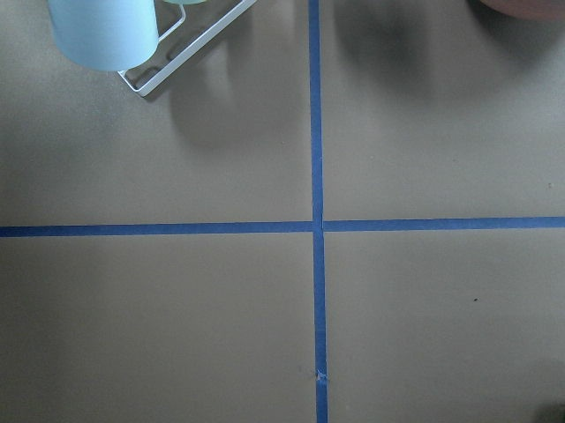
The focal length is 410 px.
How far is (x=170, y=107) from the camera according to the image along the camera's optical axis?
38.9 cm

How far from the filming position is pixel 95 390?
376 mm

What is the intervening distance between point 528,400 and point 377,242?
0.185 metres

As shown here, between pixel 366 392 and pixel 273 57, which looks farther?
pixel 273 57

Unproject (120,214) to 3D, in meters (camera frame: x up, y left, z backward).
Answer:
(-0.001, 0.152, -0.385)

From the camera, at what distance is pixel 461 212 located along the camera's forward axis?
0.365 m

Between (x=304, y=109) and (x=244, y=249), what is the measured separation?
14.1cm

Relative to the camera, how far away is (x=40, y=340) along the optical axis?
15.04 inches

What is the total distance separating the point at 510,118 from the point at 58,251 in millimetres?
433

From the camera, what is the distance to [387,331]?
0.362 metres

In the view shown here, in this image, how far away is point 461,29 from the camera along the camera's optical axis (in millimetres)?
375

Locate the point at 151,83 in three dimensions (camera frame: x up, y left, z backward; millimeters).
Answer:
(122, 123, -383)

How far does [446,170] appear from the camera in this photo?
1.208ft

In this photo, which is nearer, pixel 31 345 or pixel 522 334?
pixel 522 334

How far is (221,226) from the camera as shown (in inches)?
14.89

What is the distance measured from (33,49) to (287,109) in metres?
0.259

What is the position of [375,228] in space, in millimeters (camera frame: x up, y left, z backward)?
(-13, -83, -369)

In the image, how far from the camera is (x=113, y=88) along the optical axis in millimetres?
394

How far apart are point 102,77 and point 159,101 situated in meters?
0.062

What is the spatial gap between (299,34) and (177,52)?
0.385 ft
